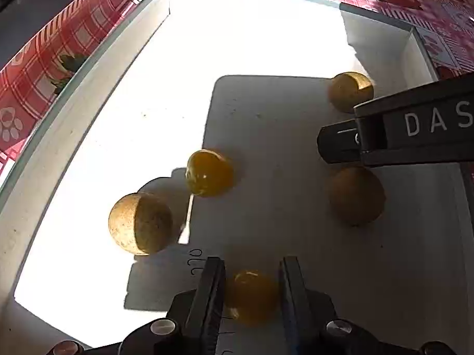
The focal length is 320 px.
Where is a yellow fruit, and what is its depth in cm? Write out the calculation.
Position in the image: (210, 174)
Edge pixels: (186, 173), (233, 173)
Size in the image = 233 − 186 = 47 px
Real size ≈ 2.2 cm
Distance = focal length × real size ÷ size in the image = 320 × 2.2 ÷ 47 = 15.0 cm
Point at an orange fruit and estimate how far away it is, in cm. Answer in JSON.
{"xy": [250, 299], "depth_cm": 11.4}
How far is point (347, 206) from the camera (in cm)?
13.8
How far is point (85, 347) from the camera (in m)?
0.11
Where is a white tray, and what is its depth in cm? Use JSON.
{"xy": [230, 68], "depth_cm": 20.6}
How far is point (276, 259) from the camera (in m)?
0.14
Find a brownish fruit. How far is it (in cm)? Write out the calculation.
Position in the image: (358, 195)
Edge pixels: (352, 166), (361, 225)
Size in the image = √((361 − 352)² + (225 − 166)²) = 60 px
Real size ≈ 2.7 cm
Distance = focal length × real size ÷ size in the image = 320 × 2.7 ÷ 60 = 14.4 cm
